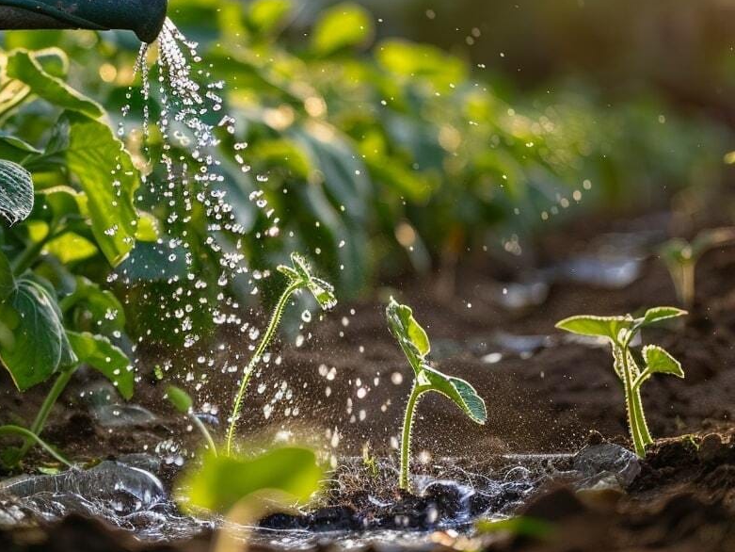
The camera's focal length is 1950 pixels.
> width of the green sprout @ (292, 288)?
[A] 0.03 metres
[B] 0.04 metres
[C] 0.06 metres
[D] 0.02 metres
[B] 0.04 metres
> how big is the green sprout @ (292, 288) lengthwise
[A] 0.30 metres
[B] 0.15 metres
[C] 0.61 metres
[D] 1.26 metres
[B] 0.15 metres
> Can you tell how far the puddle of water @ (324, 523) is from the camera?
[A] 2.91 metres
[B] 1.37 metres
[B] 1.37 metres
